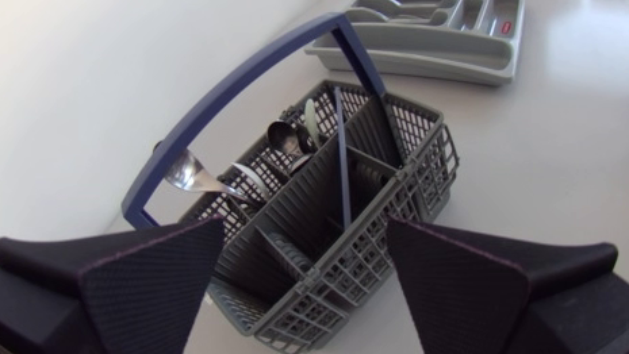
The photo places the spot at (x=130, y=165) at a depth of 0.593 metres.
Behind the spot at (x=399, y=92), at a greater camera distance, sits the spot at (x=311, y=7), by 0.436 metres.
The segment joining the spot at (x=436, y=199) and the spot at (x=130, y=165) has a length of 0.614 metres.
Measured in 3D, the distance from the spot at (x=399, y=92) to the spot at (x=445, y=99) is 0.075 metres.
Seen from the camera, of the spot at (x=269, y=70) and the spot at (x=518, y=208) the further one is the spot at (x=269, y=70).
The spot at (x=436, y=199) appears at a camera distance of 0.266 metres.
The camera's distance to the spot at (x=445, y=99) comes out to 0.385 metres.
